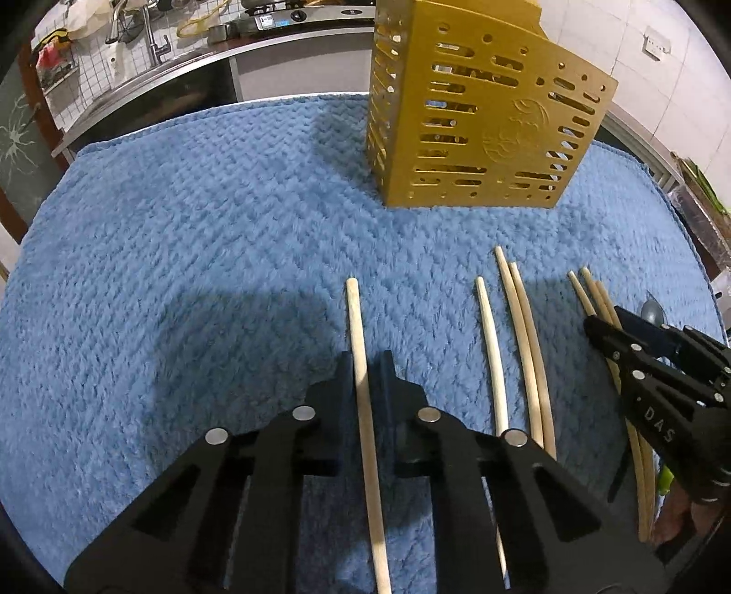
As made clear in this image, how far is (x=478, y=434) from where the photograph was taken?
2.85 inches

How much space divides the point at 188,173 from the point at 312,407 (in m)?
0.221

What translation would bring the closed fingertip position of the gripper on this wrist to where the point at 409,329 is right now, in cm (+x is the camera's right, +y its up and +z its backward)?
(2.2, 1.7, -0.5)

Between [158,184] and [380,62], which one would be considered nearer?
[380,62]

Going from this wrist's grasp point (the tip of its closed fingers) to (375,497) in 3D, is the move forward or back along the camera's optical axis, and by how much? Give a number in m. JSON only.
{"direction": "back", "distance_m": 0.036}

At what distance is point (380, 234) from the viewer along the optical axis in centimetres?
16.4

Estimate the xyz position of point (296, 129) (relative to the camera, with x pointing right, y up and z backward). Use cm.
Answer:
(-6.3, 14.8, -22.4)

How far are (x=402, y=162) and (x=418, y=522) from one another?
7.14 inches

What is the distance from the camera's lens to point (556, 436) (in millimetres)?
108

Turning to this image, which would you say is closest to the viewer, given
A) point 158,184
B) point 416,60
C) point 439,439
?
point 439,439

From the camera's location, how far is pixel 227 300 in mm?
138

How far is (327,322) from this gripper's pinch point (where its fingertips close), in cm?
2.7

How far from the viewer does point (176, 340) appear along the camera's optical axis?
12.5cm

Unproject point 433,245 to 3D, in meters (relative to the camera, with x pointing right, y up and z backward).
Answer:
(0.040, 0.027, -0.162)

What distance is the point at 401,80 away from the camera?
0.103 metres

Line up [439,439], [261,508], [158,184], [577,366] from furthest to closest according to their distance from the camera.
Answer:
[158,184] > [577,366] > [439,439] > [261,508]

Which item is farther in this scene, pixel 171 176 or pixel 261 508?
pixel 171 176

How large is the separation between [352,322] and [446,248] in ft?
0.241

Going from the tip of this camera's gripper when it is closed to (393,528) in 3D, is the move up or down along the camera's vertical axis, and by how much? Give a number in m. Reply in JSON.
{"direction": "down", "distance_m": 0.067}

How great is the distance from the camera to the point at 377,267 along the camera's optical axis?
0.152m

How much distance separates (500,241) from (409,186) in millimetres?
70

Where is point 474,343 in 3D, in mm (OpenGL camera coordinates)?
(55, -26, -133)

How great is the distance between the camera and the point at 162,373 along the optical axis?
0.115m

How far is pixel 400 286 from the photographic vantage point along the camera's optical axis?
0.147 meters

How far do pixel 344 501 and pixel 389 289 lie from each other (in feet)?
0.346

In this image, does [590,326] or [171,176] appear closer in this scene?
[590,326]

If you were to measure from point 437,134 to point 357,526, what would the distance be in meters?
0.192
